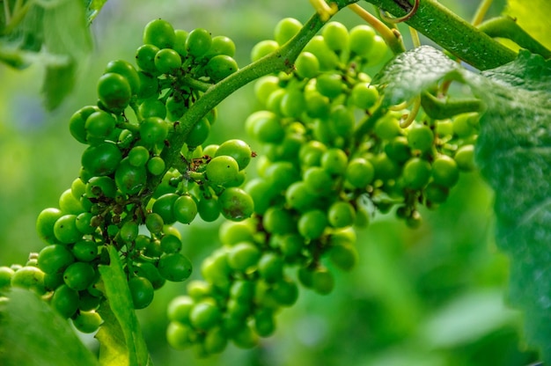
How wide is the grape cluster near (315,187) where the fingers would close on it?
~7.2 centimeters.
How wide is the green grape near (101,158) where the fingers would close on it?
~1.2 centimeters.
Looking at this picture, how long is the grape cluster near (315,187)?
~13.4 centimeters.
How much distance separates the camera from the green grape near (101,158)?
~29.6 centimeters.
Distance of the grape cluster near (315,187) from the lens?
~37.2 centimeters.
